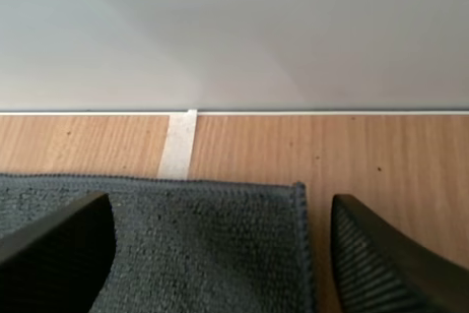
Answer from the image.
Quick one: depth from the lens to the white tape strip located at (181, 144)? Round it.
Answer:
0.14 meters
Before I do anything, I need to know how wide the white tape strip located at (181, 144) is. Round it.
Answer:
0.01 meters
